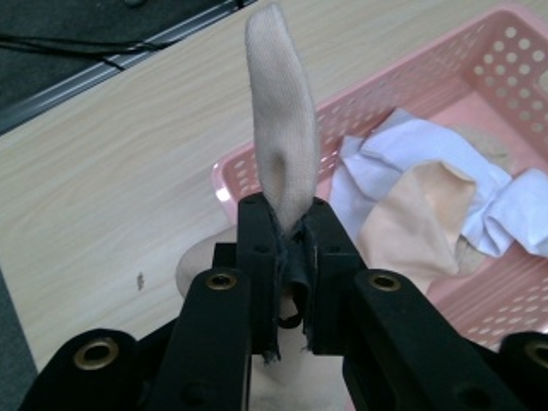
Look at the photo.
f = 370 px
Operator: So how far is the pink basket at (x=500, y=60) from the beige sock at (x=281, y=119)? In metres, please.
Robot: My estimate is 0.336m.
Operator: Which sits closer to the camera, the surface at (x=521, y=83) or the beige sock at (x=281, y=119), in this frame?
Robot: The beige sock at (x=281, y=119) is closest.
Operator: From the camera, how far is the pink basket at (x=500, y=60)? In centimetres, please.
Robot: Roughly 34.8cm.
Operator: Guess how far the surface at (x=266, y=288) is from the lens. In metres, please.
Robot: That's 0.082m.
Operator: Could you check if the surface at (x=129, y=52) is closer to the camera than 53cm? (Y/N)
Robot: N
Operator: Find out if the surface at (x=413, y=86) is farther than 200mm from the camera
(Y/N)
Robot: Y
